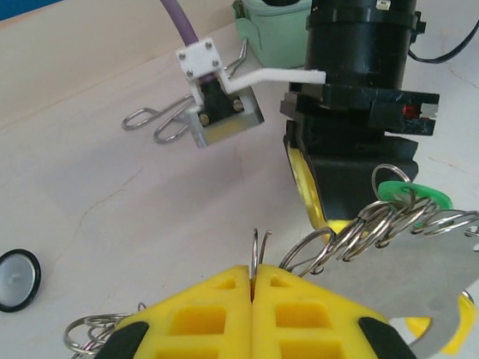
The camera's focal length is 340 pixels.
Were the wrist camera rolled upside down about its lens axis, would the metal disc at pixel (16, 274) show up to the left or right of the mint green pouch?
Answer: right
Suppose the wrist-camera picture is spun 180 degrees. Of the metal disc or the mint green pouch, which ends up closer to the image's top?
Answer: the metal disc
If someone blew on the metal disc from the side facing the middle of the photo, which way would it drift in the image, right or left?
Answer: left
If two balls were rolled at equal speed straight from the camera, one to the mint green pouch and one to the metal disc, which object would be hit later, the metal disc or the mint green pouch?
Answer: the mint green pouch
